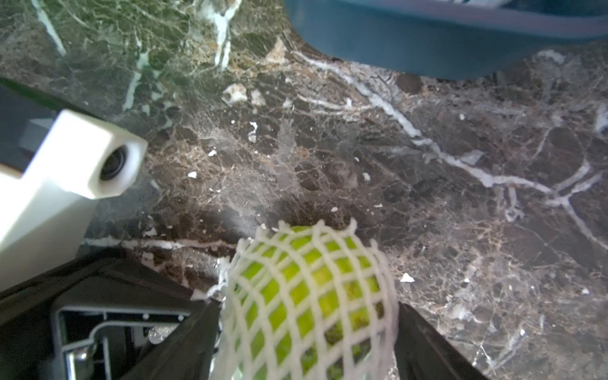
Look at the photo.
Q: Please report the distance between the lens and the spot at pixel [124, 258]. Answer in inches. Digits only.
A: 6.2
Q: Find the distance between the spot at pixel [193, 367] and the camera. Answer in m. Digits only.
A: 0.079
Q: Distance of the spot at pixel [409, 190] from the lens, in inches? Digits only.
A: 5.5
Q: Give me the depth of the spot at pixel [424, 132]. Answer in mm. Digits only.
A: 135
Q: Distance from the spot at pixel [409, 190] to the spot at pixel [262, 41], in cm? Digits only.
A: 13.1
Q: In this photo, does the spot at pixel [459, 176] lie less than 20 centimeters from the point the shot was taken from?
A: Yes
